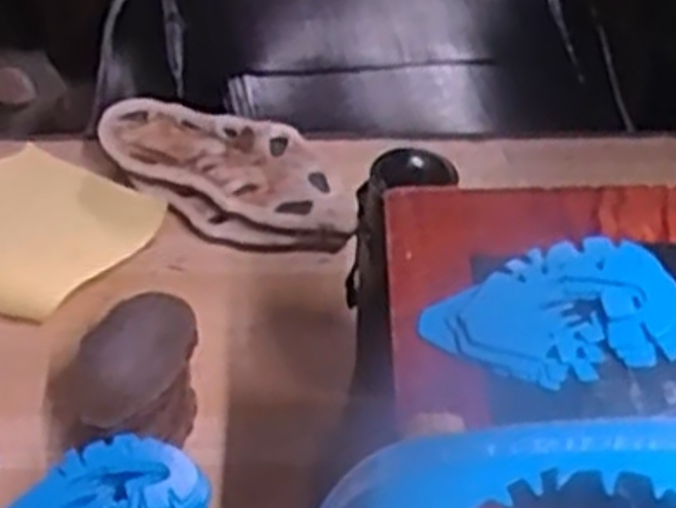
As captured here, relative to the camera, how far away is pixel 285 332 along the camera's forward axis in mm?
977

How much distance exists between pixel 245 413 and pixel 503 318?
1.135 ft

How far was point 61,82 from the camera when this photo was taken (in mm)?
2243

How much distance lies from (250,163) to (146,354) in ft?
0.957

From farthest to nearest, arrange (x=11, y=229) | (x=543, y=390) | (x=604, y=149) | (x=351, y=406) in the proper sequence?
(x=604, y=149) → (x=11, y=229) → (x=351, y=406) → (x=543, y=390)

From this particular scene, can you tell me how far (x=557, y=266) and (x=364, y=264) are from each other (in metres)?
0.275

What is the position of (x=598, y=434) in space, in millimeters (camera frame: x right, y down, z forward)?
(127, 88, 523)

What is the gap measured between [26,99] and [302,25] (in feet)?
3.254

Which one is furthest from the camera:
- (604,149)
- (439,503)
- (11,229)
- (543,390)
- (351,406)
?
(604,149)

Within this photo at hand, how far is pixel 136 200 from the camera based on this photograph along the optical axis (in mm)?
1069

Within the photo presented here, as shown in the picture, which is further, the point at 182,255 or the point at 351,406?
the point at 182,255

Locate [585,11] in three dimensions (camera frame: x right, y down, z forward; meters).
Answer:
(0.358, -0.349, 1.613)

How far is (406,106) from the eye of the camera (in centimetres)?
148.1

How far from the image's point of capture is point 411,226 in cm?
69.6

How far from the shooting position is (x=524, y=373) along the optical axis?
1.956 feet

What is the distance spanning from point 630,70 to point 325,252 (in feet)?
2.715

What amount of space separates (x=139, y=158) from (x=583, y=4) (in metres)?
0.803

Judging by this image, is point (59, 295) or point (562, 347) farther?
point (59, 295)

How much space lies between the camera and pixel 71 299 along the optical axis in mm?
975

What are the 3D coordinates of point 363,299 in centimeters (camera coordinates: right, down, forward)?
(2.1, 3.9, 92.7)

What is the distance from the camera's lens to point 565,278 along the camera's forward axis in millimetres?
642

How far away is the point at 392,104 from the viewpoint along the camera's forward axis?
148.7cm

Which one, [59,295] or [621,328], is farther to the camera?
[59,295]
